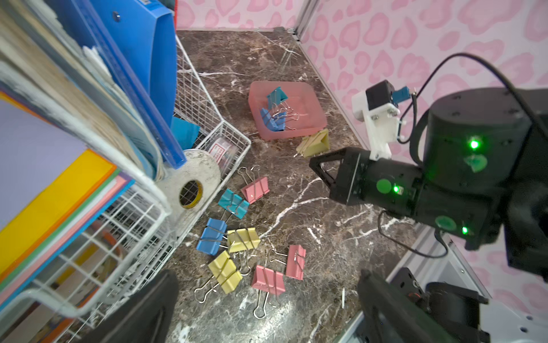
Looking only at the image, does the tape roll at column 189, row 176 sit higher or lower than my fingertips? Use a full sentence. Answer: The tape roll at column 189, row 176 is higher in the image.
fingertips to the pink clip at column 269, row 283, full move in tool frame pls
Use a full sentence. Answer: The fingertips need to go 0.3 cm right, 20.6 cm down and 13.8 cm forward.
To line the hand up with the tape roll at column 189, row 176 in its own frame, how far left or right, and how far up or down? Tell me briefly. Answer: Go 11.0 cm left and 4.1 cm down.
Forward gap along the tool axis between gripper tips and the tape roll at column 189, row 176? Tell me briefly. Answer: 17.6 cm along the approach axis.
